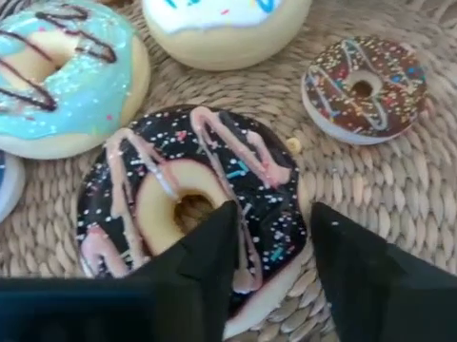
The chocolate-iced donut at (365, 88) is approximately 0.047 m in width.
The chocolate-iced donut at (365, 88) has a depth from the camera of 0.125 m.
